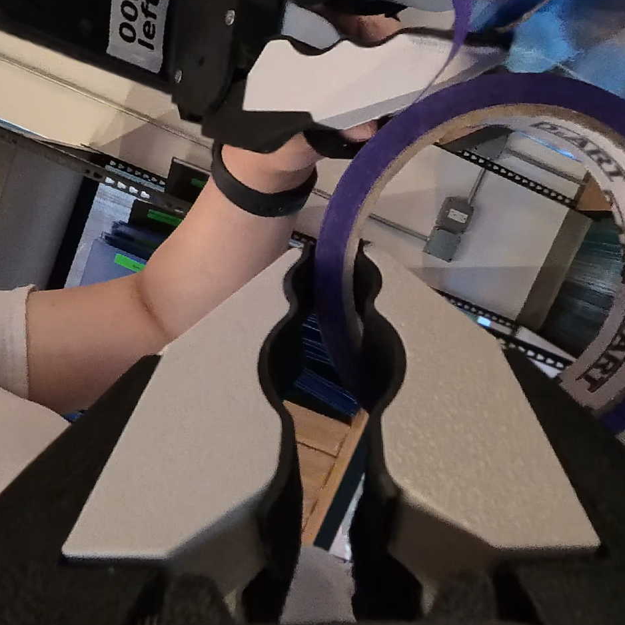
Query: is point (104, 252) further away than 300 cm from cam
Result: no
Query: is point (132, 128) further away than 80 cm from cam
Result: yes
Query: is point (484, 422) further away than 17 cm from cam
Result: no
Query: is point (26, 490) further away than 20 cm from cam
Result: no
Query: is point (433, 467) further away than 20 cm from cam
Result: no
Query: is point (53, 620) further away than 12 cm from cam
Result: no
